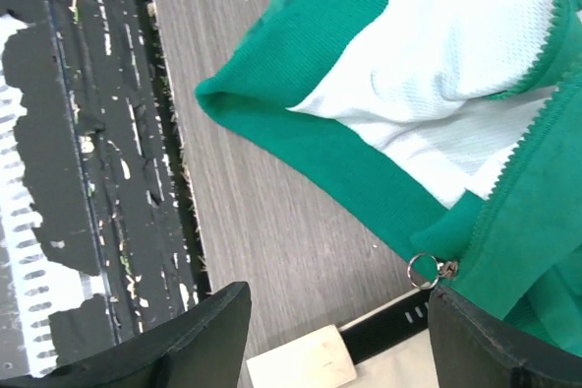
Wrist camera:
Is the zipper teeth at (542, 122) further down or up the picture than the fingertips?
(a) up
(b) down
(a)
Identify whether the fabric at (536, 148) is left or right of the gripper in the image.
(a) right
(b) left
(a)
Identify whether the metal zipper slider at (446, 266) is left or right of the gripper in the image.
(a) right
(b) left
(a)
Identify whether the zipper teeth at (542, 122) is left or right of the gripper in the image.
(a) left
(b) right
(b)
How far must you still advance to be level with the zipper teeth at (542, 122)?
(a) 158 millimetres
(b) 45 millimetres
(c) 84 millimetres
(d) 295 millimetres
(b)
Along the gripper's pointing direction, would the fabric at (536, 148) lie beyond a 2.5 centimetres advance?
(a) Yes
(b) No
(a)
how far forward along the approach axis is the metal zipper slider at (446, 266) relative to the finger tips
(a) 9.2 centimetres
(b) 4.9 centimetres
(b)
